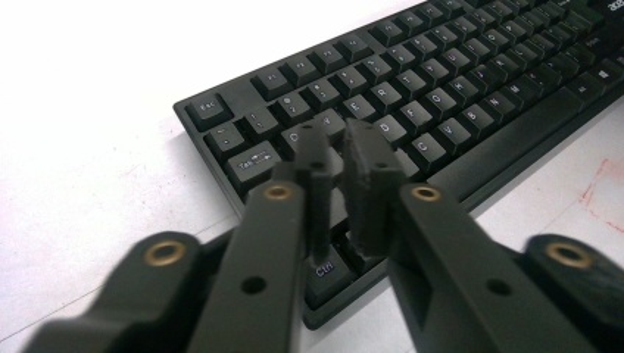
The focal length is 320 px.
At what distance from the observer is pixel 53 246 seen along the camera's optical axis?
140mm

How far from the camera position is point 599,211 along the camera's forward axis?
6.58 inches

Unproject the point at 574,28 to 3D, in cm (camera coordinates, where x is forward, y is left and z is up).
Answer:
(21.5, -17.8, 10.0)

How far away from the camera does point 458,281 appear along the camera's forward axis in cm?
4.8

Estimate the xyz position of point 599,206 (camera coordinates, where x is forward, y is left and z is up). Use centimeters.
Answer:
(16.9, -15.3, -1.6)

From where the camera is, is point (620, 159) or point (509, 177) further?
point (620, 159)

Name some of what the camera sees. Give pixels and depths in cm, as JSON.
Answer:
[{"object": "Tab-side keys", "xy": [253, 161], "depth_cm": 14.6}]

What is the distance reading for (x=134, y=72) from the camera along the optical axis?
0.195m

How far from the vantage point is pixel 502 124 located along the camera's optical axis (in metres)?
0.175

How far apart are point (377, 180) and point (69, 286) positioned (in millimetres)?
138

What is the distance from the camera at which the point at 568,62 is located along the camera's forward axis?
0.197 m

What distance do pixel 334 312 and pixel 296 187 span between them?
0.233 ft

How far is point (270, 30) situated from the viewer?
0.225 metres

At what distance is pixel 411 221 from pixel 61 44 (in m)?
0.247

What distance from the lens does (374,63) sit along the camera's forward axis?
0.182 meters

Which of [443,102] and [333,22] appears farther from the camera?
[333,22]

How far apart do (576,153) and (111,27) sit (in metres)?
0.306

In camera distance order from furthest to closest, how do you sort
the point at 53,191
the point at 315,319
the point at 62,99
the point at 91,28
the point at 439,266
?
1. the point at 91,28
2. the point at 62,99
3. the point at 53,191
4. the point at 315,319
5. the point at 439,266
